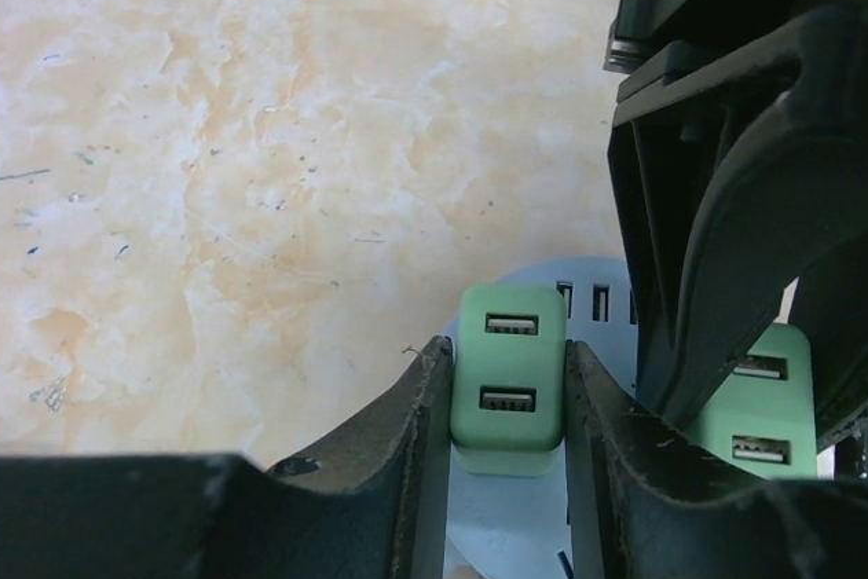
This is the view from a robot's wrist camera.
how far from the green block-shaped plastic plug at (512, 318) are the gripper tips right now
Distance from the claw tips to the green block-shaped plastic plug at (512, 318) is estimated at 0.013 m.
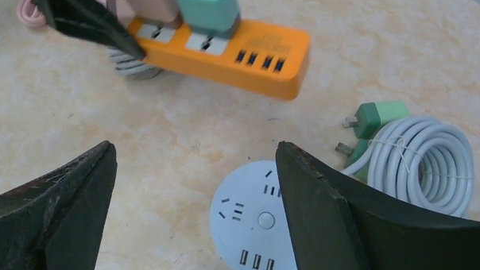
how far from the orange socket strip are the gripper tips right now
Distance from the claw tips to the orange socket strip is estimated at 0.127 m.
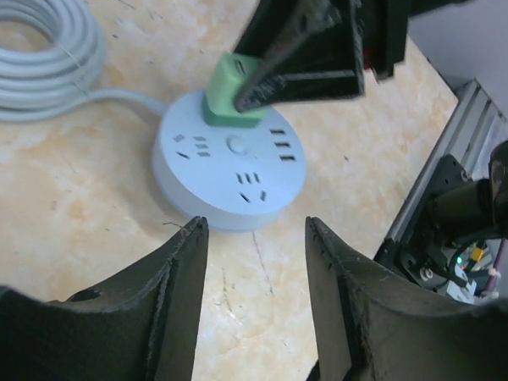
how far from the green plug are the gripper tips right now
Distance from the claw tips to the green plug is estimated at 0.119 m.
